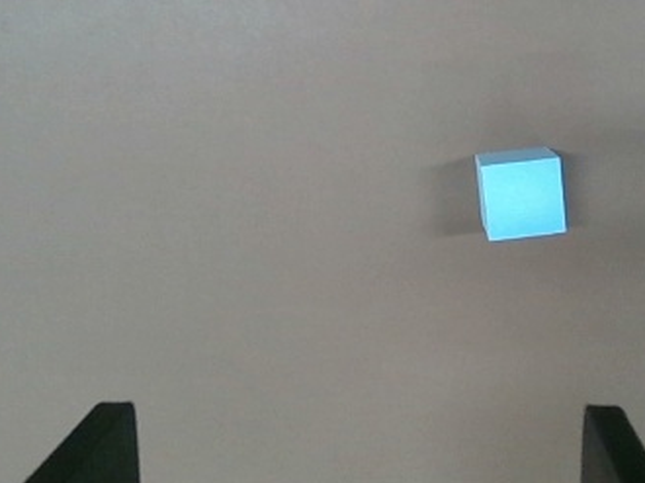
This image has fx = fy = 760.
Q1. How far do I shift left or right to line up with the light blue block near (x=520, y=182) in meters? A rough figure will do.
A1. right: 0.10

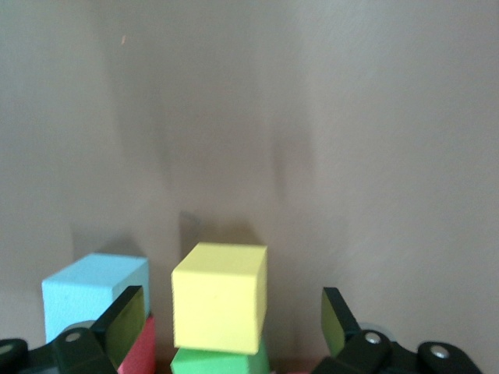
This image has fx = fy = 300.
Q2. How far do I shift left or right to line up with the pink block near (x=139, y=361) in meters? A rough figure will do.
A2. left: 0.09

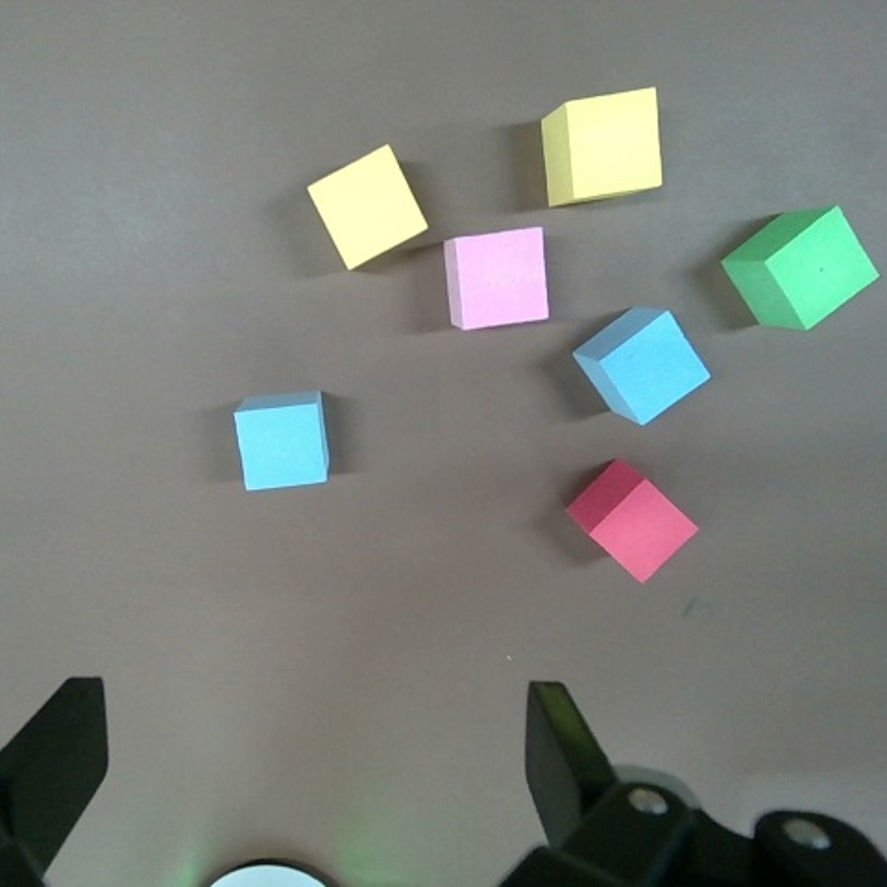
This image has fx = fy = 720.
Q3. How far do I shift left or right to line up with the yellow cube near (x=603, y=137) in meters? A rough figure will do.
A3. right: 0.17

